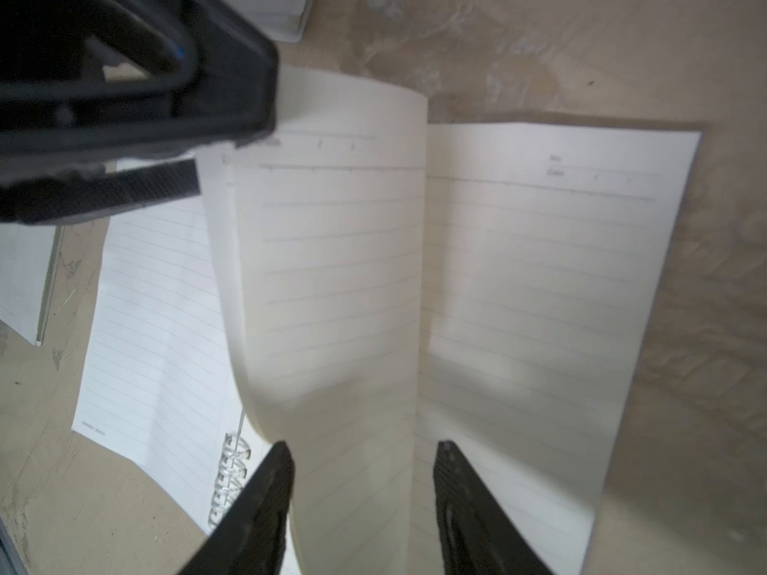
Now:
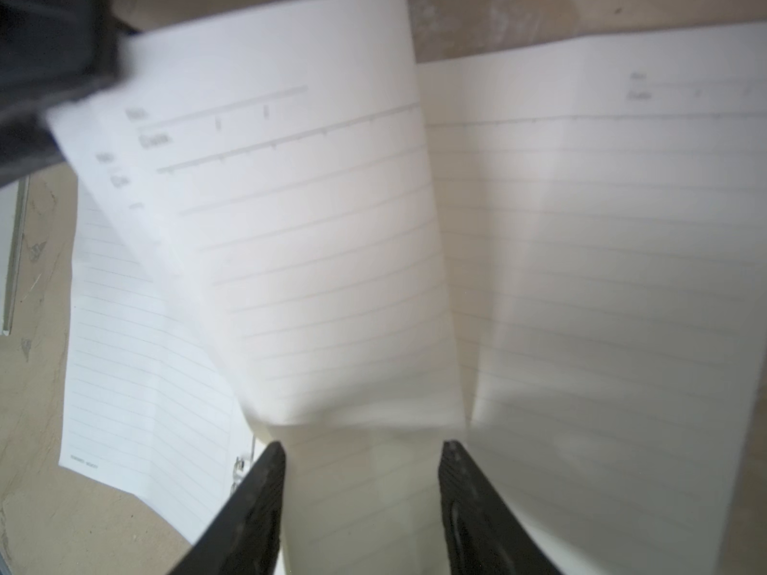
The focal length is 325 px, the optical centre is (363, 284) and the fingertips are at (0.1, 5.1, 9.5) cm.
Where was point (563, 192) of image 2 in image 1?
[502, 239]
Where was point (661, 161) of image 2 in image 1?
[567, 225]
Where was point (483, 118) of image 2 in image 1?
[445, 175]
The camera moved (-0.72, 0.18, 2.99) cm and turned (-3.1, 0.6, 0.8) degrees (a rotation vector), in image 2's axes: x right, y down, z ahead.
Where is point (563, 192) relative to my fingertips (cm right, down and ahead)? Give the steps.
Same point in image 1: (502, 239)
Lens distortion: small
With the camera's turn undone = (502, 239) rotated by (3.1, -0.6, -0.8) degrees = (498, 219)
Disparity in x = 498 - 563 = -65 px
Pixels from centre = 498 - 363 = 135 px
Depth = (focal length * move right - pixels from centre * move ahead) / disparity = (325 * (-0.72) - 135 * 2.99) / (-65) = (-234 - 403.65) / (-65) = -637.65 / (-65) = 9.8 cm
Right of the camera ~ 6.0 cm
Down from the camera ~ -2.6 cm
Offset = (right, down, depth) - fingertips = (6.0, -2.6, 9.8) - (0.1, 5.1, 9.5) = (5.9, -7.7, 0.3) cm
If I closed now, would that point be between the fingertips? no
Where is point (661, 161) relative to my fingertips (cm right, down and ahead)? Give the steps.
Same point in image 1: (567, 225)
Lens distortion: small
With the camera's turn undone = (567, 225) rotated by (3.1, -0.6, -0.8) degrees = (564, 204)
Disparity in x = 564 - 661 = -97 px
Pixels from centre = 564 - 363 = 201 px
Depth = (focal length * move right - pixels from centre * move ahead) / disparity = (325 * (-0.72) - 201 * 2.99) / (-97) = (-234 - 600.99) / (-97) = -834.99 / (-97) = 8.6 cm
Right of the camera ~ 7.9 cm
Down from the camera ~ -3.0 cm
Offset = (right, down, depth) - fingertips = (7.9, -3.0, 8.6) - (0.1, 5.1, 9.5) = (7.8, -8.1, -0.9) cm
If I closed now, would that point be between the fingertips? no
